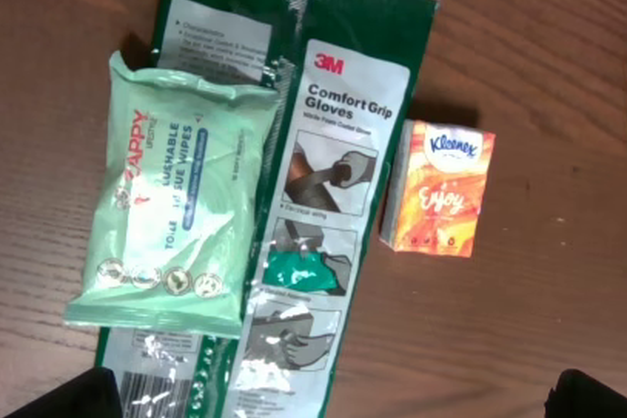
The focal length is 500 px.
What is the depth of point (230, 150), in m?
0.23
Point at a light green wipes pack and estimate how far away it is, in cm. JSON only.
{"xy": [188, 125], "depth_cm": 22.6}
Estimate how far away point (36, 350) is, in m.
0.26
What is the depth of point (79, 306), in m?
0.24
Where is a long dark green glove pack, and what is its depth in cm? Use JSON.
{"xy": [287, 19], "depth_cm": 25.0}
